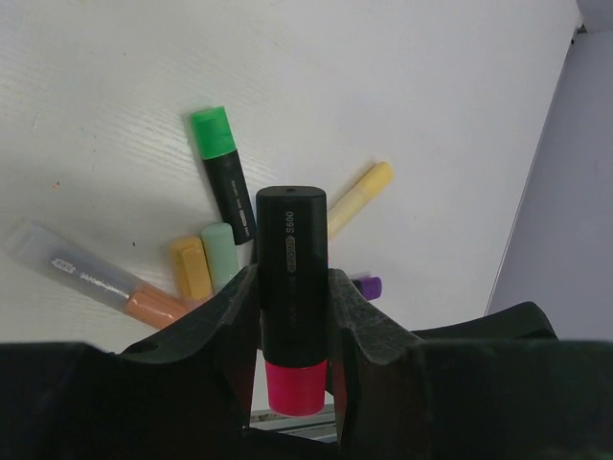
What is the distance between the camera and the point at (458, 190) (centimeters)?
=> roughly 51.3 centimeters
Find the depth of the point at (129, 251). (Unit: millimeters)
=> roughly 256 millimeters
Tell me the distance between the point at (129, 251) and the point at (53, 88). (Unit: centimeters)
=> roughly 10.7 centimeters
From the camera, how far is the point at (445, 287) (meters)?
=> roughly 0.545 meters
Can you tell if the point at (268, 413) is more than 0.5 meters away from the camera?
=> no
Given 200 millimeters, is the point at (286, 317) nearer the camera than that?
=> yes
